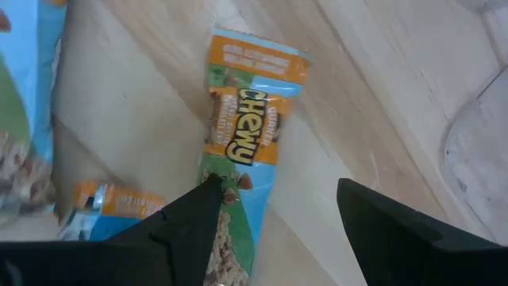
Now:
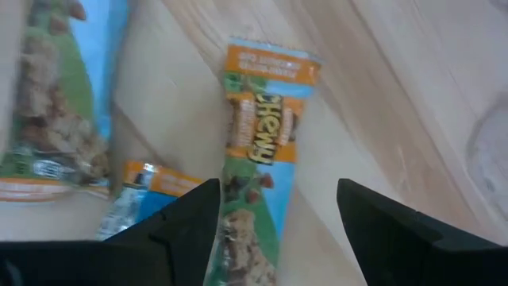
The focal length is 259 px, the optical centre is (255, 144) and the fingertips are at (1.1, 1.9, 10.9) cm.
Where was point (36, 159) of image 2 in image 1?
out of view
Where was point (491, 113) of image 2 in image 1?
[462, 115]
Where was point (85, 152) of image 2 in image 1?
[22, 177]
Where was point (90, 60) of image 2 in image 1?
[19, 76]
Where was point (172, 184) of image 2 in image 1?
[128, 205]
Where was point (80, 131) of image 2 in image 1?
[14, 156]
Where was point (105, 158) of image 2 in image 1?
[49, 182]
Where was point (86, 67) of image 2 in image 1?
[16, 83]
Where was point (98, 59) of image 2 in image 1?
[29, 74]
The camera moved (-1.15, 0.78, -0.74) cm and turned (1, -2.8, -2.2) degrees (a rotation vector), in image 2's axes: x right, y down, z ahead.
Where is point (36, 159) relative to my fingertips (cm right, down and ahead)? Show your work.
Same point in image 1: out of view, so can't triangulate
Estimated depth ≈ 10.3 cm
Right of the camera = (x - centre x) * depth / focal length = (36 - 255) * 10.3 / 259 = -8.7 cm
Down from the camera = (y - centre y) * depth / focal length = (159 - 144) * 10.3 / 259 = 0.6 cm
From the fingertips = (right, down, depth) - fingertips = (-8.7, 0.6, 10.3) - (1.1, 1.9, 10.9) = (-9.8, -1.3, -0.6) cm
Is that point where the fingertips would close? no
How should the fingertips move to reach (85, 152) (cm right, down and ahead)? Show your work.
Same point in image 1: (22, 177)
Lens distortion: small
With the camera's turn undone = (22, 177) rotated by (-1, 2.8, 2.2) degrees = (42, 172)
Shift in x = 42 - 85 = -43 px
Pixels from centre = 42 - 255 = -213 px
Depth = (focal length * move right - pixels from centre * move ahead) / shift = (259 * (-1.15) - (-213) * (-0.74)) / (-43) = (-297.85 - 157.62) / (-43) = -455.47 / (-43) = 10.6 cm
Right of the camera = (x - centre x) * depth / focal length = (85 - 255) * 10.6 / 259 = -7.0 cm
Down from the camera = (y - centre y) * depth / focal length = (152 - 144) * 10.6 / 259 = 0.3 cm
From the fingertips = (right, down, depth) - fingertips = (-7.0, 0.3, 10.6) - (1.1, 1.9, 10.9) = (-8.1, -1.6, -0.3) cm
Is that point where the fingertips would close? no
